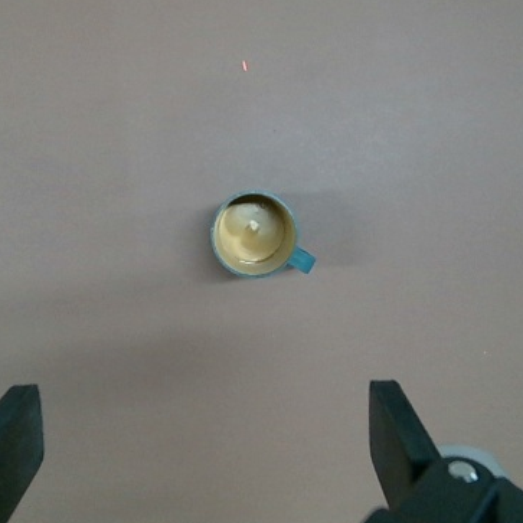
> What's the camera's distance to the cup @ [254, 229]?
62 centimeters
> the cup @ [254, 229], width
9 centimeters
